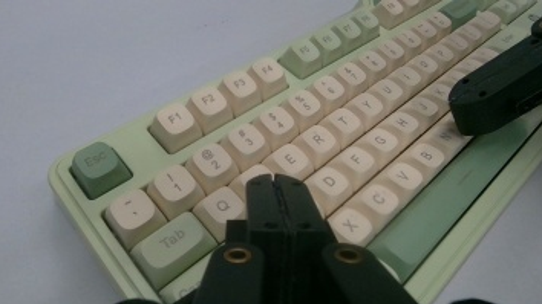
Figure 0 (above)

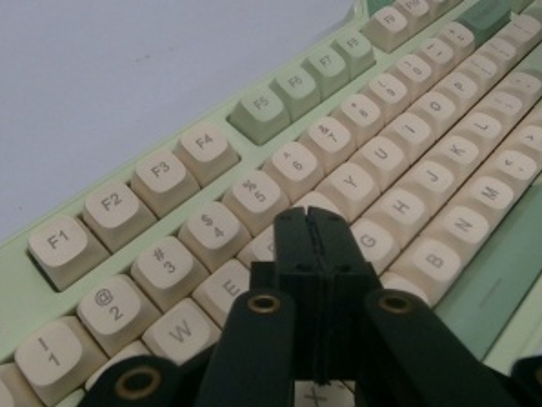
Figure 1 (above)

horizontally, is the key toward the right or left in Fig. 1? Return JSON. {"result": "left"}
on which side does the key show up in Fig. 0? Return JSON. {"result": "left"}
